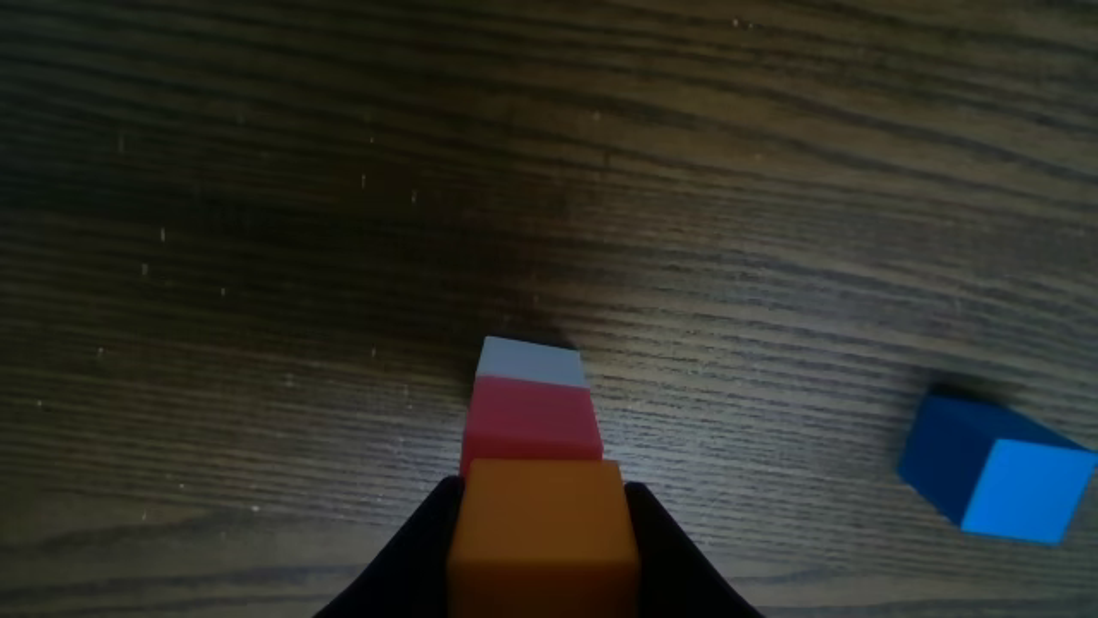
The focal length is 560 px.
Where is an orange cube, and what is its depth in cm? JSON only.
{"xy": [542, 560], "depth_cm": 7.4}
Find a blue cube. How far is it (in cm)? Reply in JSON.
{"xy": [989, 464], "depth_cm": 13.2}
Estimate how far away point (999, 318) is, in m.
0.151
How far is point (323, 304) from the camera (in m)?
0.147
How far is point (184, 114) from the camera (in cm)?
13.5
